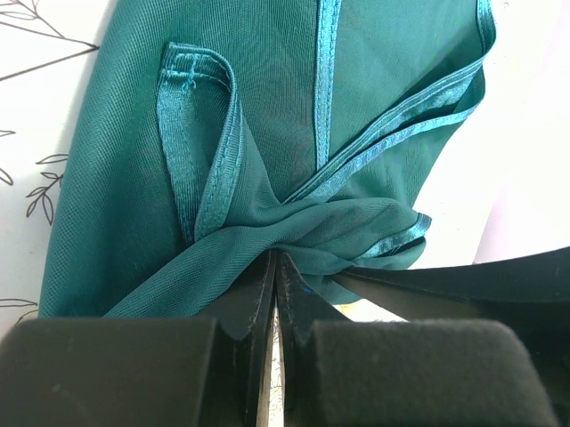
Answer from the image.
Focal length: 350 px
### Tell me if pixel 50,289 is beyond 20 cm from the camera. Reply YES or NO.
NO

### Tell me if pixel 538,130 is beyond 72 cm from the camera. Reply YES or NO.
NO

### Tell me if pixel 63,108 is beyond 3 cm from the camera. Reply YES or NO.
YES

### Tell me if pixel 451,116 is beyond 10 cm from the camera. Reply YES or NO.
YES

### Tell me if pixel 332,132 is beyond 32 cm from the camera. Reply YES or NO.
NO

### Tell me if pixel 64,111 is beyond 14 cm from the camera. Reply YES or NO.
NO

